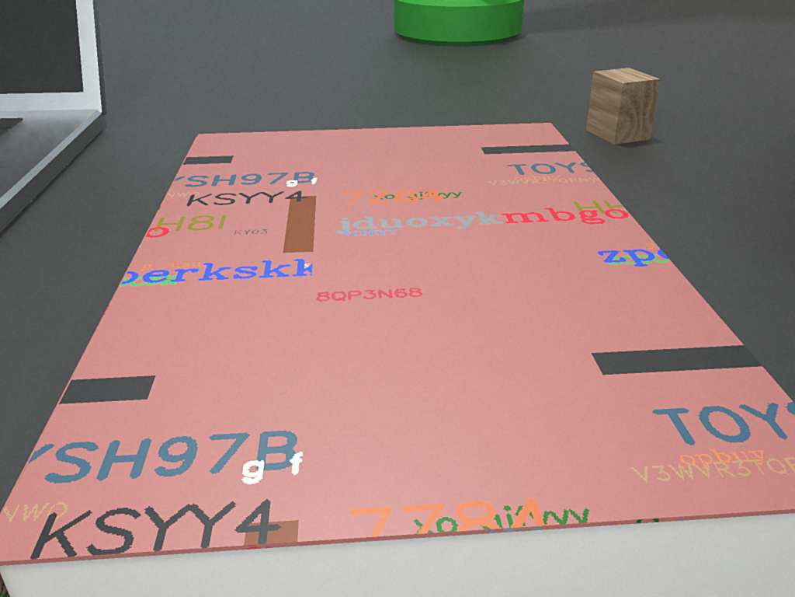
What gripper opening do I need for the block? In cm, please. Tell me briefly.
Maybe 3.4 centimetres.

